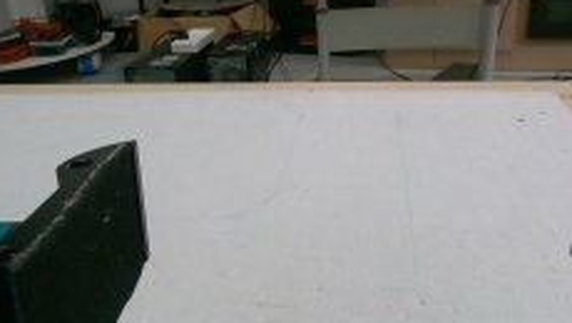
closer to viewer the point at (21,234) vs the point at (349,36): point at (21,234)
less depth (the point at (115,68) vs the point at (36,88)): point at (36,88)
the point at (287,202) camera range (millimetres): 300
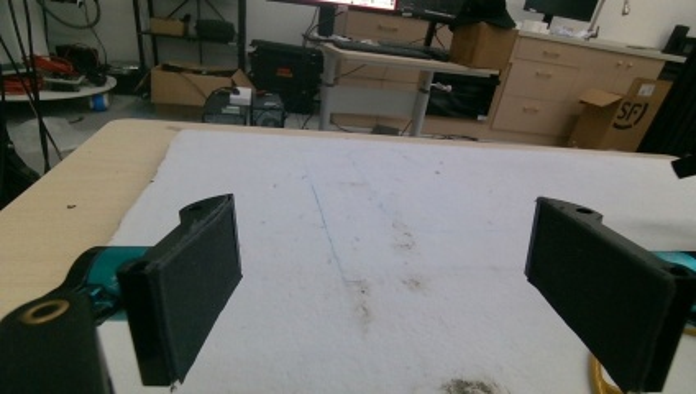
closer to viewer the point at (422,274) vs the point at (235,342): point at (235,342)
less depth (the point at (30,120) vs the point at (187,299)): point at (187,299)
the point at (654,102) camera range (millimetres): 2338
